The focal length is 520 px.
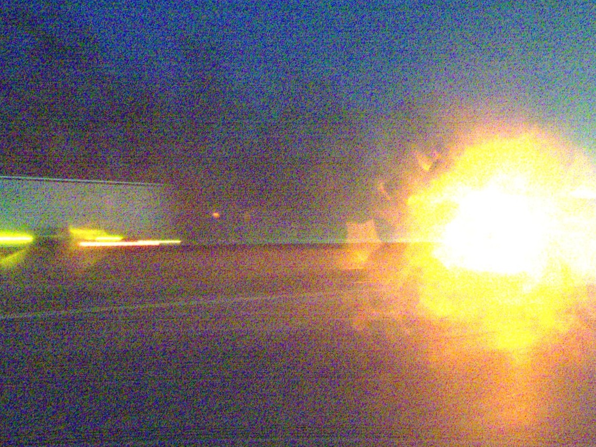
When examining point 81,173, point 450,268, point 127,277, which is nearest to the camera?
point 450,268

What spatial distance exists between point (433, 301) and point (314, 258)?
3.36 meters

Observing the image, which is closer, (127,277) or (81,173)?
(127,277)

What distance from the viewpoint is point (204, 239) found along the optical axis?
42.2 feet

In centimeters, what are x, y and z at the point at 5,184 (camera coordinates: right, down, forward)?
(-1436, -187, 2628)

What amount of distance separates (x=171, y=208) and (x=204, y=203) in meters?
20.0

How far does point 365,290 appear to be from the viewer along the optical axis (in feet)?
32.3

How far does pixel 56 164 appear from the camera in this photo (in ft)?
89.3

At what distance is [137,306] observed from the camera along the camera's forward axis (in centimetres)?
834

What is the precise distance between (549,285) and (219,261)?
247 inches

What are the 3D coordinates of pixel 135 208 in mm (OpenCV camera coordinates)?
(-8978, -802, 29249)

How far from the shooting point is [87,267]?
9047 mm

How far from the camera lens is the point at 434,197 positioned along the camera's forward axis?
28.7ft

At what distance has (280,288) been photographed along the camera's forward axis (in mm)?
10197

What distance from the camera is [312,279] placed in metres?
10.9

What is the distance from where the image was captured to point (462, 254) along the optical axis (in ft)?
27.9

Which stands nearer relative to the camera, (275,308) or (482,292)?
(275,308)

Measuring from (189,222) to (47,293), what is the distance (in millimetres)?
22255

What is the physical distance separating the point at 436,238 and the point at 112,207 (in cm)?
2357

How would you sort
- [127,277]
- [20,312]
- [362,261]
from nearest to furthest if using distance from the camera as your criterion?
[20,312] → [127,277] → [362,261]

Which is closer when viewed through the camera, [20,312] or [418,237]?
[20,312]

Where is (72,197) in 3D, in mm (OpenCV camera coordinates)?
(-11717, -1344, 27759)

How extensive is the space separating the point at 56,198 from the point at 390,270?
22840 mm
